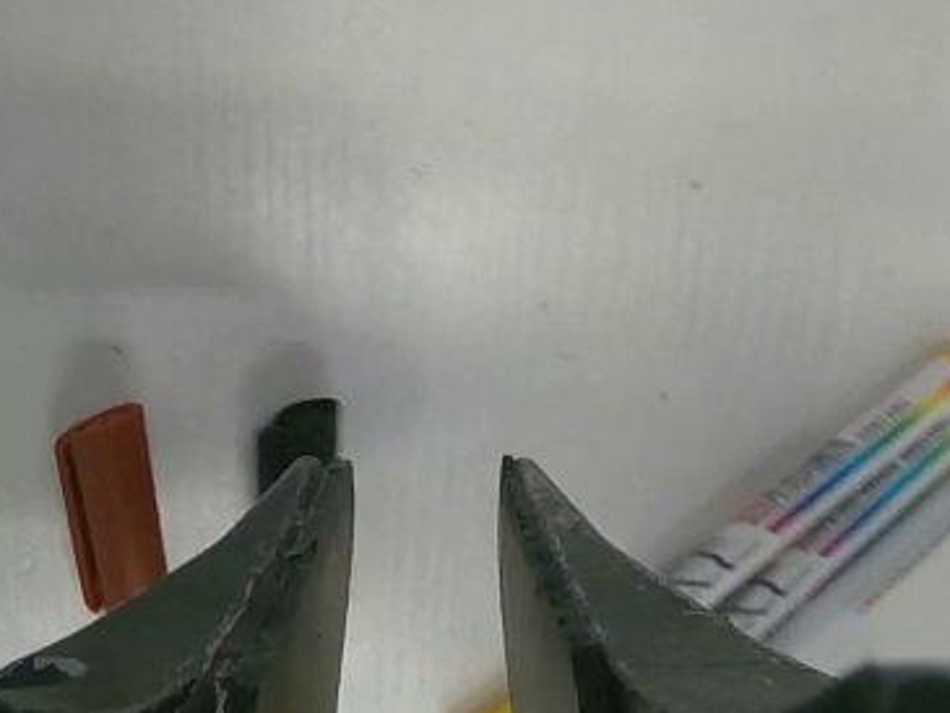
To reach the brown cap at (x=105, y=474), the hand has to go left.
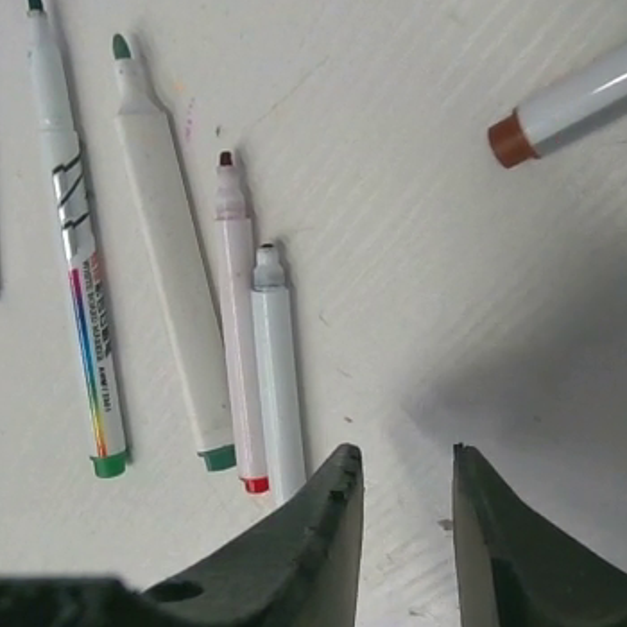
To reach the brown cap at (x=513, y=149), the hand has to go right.
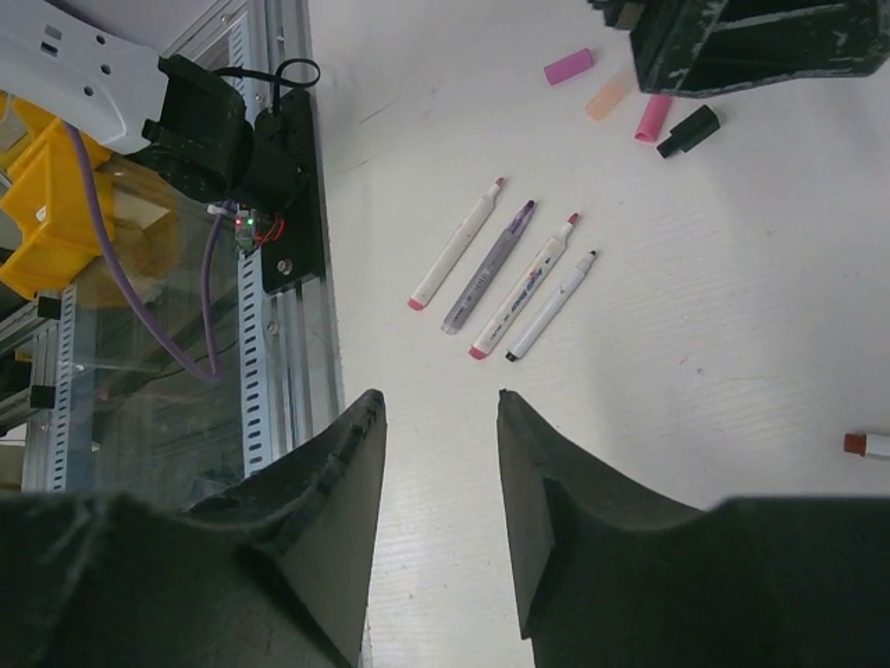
To reach the black cap at (x=702, y=124), the hand has to go right.
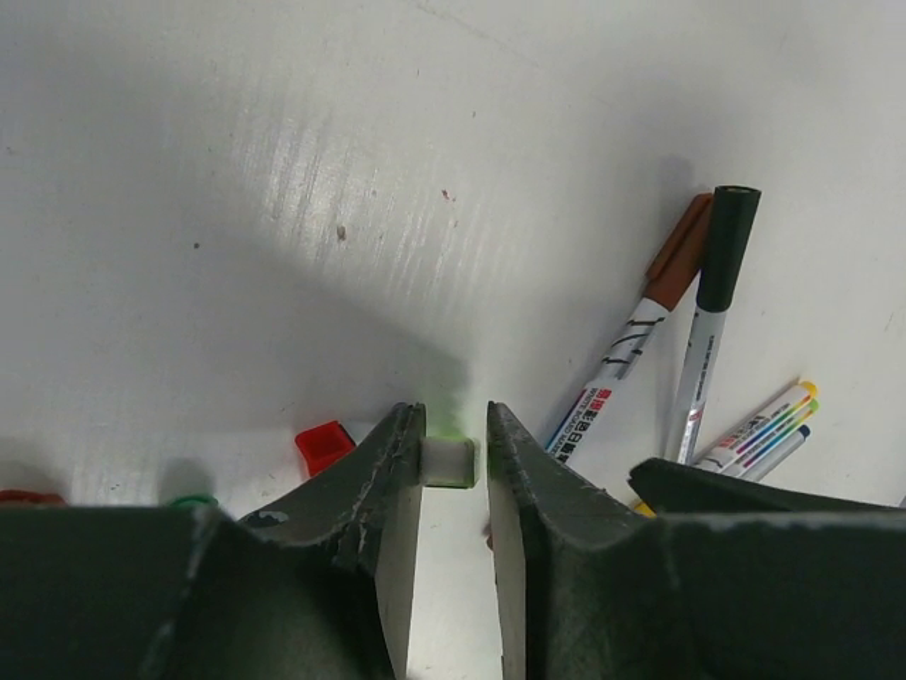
To reach the black cap at (x=734, y=206), the hand has to go right.
